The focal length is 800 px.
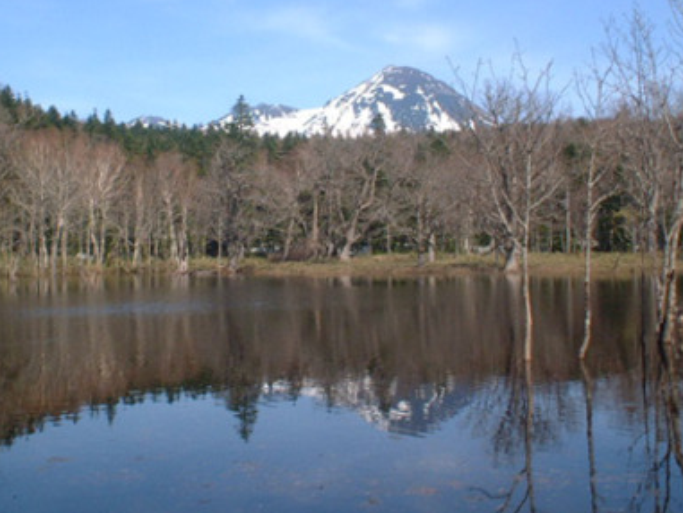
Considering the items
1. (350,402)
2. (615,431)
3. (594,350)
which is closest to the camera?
(615,431)

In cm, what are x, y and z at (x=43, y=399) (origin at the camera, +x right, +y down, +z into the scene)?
(-666, 318, 1789)

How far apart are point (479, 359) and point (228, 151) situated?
52347 millimetres

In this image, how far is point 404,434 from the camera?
14.3 meters

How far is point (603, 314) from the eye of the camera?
29.1 metres

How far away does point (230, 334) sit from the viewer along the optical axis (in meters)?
27.7

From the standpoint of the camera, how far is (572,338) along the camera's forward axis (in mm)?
23899

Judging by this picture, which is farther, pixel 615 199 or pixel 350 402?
pixel 615 199

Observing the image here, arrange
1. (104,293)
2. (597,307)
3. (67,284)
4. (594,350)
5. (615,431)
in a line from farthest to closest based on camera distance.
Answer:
1. (67,284)
2. (104,293)
3. (597,307)
4. (594,350)
5. (615,431)

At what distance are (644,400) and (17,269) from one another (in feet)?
197

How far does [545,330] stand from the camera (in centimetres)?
2566

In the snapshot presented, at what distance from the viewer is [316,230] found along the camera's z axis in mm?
69643

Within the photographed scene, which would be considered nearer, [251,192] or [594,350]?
[594,350]

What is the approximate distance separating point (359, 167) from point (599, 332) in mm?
44139

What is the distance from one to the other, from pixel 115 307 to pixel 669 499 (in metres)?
30.9

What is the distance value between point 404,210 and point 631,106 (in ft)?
159

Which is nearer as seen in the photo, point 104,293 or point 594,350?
point 594,350

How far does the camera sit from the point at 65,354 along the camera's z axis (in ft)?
77.4

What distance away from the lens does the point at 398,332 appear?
26958 mm

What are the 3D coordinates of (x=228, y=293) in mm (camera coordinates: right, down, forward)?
(-6441, 2066, 45366)

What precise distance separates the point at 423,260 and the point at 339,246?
13.9 meters

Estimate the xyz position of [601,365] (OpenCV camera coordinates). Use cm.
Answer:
(633, 263, 1972)

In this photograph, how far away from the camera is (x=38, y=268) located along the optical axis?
66317mm
